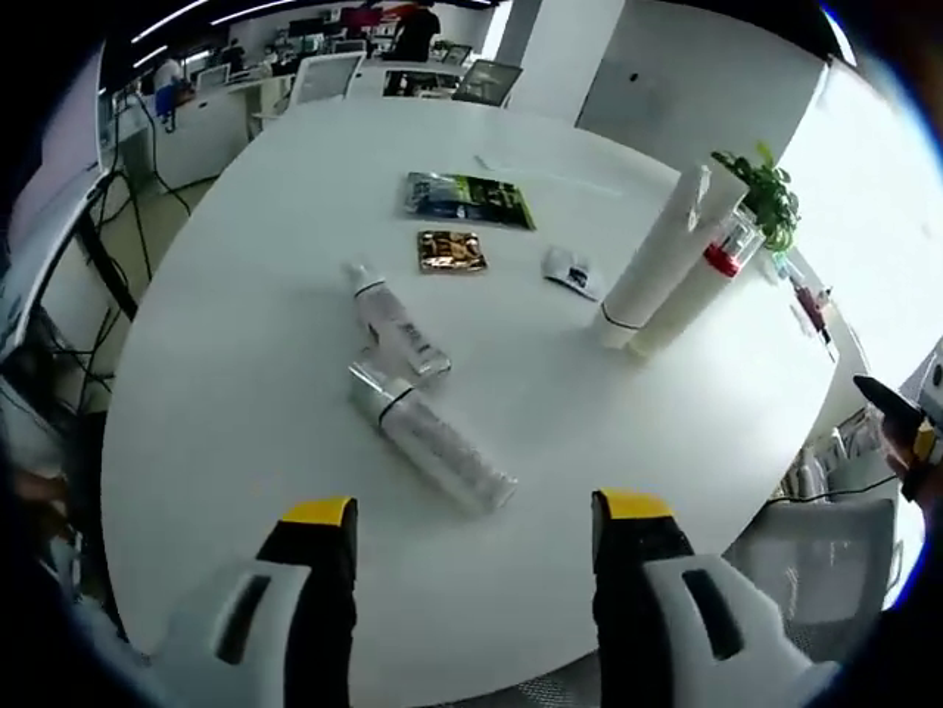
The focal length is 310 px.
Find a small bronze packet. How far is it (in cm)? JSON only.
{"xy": [451, 251], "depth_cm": 28.7}
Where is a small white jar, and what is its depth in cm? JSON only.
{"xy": [572, 272], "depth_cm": 31.1}
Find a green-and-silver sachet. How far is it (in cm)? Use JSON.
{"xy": [469, 198], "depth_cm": 35.1}
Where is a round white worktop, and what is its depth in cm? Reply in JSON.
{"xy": [251, 443], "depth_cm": 15.6}
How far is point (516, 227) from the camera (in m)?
0.340
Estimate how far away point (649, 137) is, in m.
2.092
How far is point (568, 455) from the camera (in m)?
0.202
